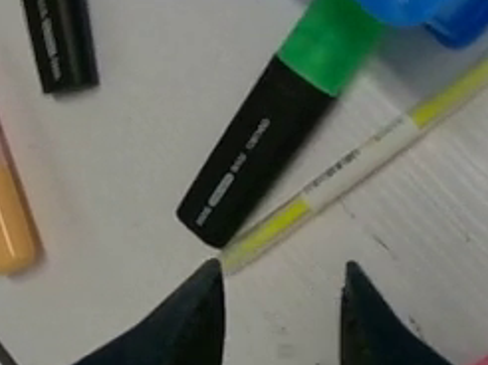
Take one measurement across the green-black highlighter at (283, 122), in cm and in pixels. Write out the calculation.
Actual span ≈ 2.6 cm
Edges: (247, 97), (307, 139)
Apparent span = √((307 − 247)² + (139 − 97)²) = 73 px
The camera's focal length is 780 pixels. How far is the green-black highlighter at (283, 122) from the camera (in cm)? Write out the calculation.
Distance from the camera = focal length × actual span ÷ apparent span = 780 × 2.6 ÷ 73 = 27.8 cm
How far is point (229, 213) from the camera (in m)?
0.28
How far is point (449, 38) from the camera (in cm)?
25.3
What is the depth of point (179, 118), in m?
0.30
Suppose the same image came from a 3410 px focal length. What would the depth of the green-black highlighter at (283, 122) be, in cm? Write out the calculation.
Distance from the camera = focal length × actual span ÷ apparent span = 3410 × 2.6 ÷ 73 = 121.5 cm
